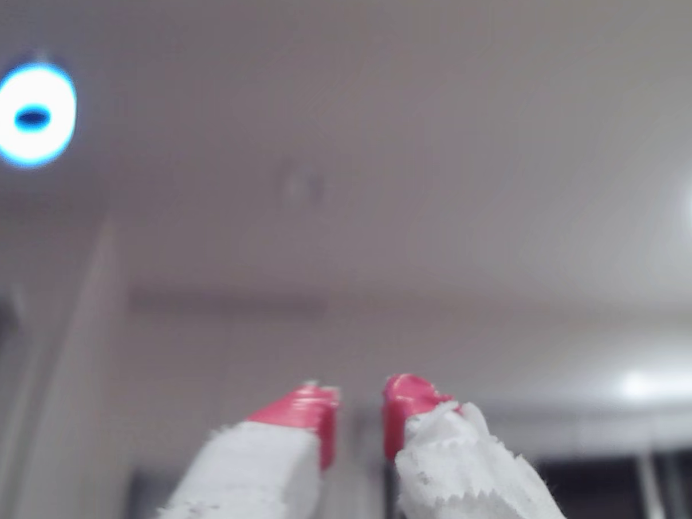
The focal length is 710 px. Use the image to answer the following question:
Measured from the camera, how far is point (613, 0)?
0.899 m

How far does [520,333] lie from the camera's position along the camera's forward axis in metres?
1.391

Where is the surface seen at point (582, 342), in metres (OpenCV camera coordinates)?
(0.488, 0.170, 1.375)

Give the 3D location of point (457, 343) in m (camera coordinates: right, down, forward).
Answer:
(0.221, 0.168, 1.383)

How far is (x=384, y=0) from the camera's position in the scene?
0.943 metres

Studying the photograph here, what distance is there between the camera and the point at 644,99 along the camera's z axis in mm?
1010

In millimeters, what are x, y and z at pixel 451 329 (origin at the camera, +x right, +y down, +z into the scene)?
(210, 139, 1401)

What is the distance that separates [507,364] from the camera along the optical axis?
1356 millimetres

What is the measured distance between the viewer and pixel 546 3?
0.918 metres

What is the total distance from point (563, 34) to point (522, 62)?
0.080 metres

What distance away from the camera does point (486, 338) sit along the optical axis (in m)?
1.389

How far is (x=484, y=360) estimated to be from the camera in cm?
136.3

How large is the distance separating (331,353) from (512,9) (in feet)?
2.467

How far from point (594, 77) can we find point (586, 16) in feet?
0.352

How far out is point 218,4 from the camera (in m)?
0.960
